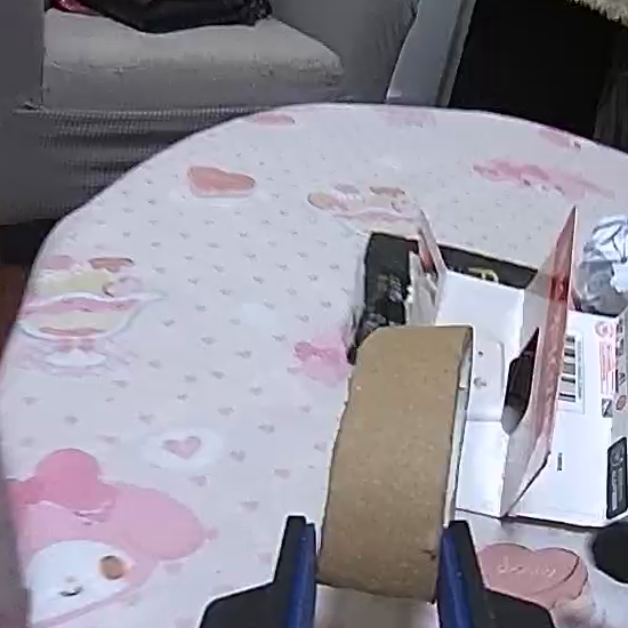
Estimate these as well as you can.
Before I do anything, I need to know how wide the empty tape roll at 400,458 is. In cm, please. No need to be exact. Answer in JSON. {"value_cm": 2}
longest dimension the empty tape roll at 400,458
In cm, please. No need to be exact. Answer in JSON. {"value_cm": 5}
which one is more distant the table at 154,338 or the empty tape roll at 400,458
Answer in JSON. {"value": "table"}
